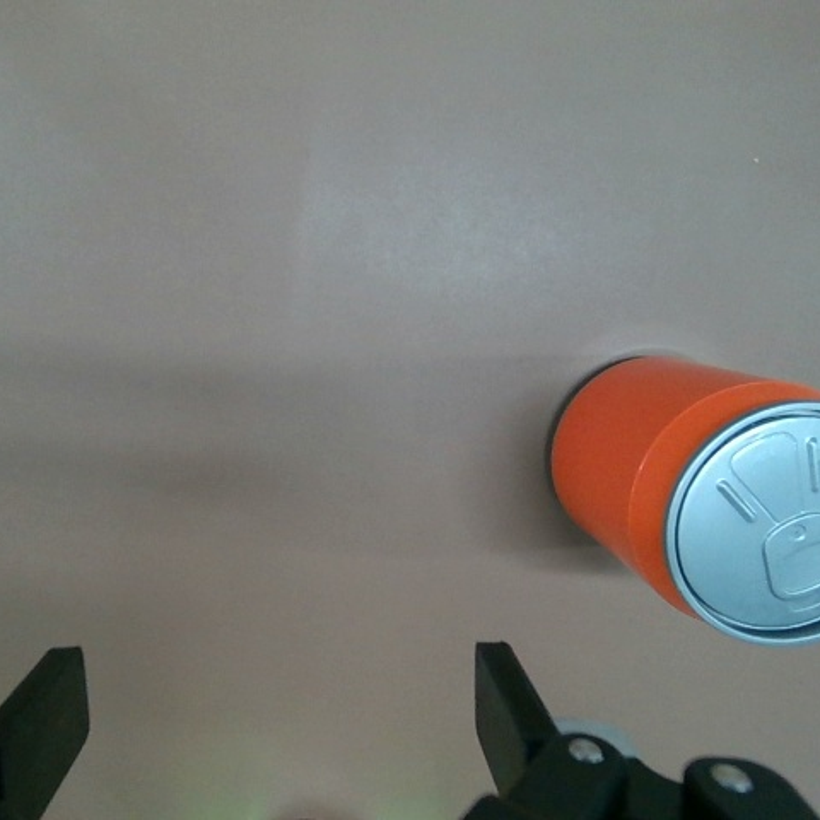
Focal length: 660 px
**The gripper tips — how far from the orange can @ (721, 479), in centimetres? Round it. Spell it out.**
Thirty-seven centimetres.

